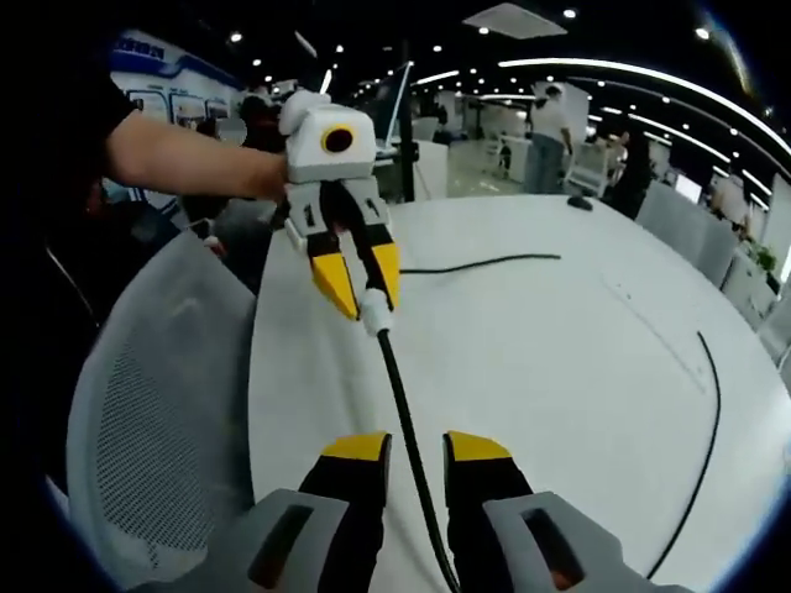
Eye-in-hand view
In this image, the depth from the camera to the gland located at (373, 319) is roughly 16.6 centimeters.
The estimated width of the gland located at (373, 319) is 2.0 centimeters.
